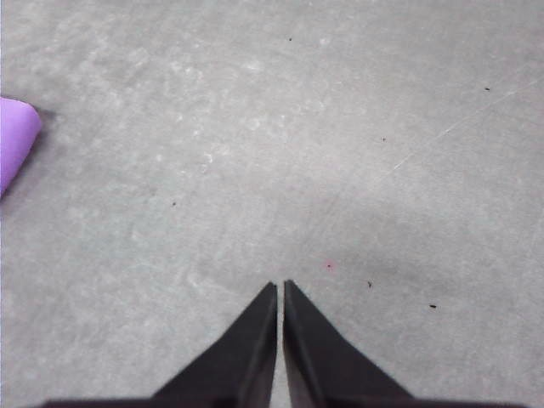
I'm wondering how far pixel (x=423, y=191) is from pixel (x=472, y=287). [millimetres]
95
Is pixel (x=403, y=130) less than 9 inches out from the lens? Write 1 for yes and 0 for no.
0
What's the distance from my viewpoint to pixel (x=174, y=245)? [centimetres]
35.1
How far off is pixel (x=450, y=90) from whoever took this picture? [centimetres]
41.5
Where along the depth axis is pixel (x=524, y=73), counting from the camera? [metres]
0.420
